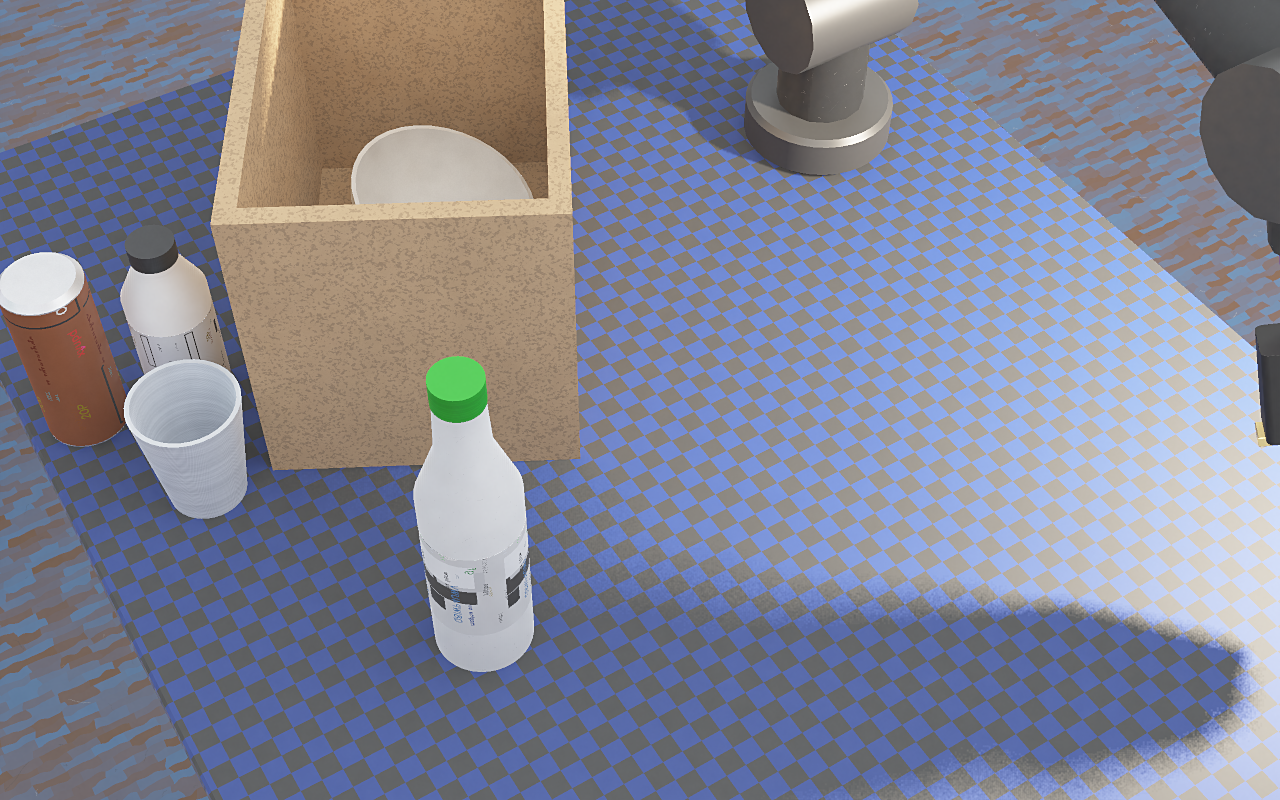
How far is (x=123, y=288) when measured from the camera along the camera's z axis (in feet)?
3.517

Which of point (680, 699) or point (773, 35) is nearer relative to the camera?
point (680, 699)

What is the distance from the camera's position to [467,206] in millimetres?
956

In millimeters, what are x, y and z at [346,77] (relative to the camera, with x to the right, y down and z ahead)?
(-211, -232, 1231)

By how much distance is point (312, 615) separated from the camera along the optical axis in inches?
40.96

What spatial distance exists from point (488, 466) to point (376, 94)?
1.468 feet

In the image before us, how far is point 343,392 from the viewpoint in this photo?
105.7 centimetres

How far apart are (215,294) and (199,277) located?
0.452ft

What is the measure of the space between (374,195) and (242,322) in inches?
9.38

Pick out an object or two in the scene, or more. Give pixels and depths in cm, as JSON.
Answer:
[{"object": "bottle", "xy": [168, 303], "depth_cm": 106.0}]

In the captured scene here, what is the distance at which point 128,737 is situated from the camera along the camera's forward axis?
6.238ft

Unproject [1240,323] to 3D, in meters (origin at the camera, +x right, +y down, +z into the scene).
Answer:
(0.814, -0.104, 2.319)

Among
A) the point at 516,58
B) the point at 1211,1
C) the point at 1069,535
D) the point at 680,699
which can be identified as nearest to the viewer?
the point at 1211,1

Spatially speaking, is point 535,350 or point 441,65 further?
point 441,65

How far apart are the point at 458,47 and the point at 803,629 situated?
48.6 centimetres

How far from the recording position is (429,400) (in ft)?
2.826

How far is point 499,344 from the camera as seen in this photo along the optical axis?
1031mm

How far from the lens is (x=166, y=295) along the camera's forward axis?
105.8 centimetres
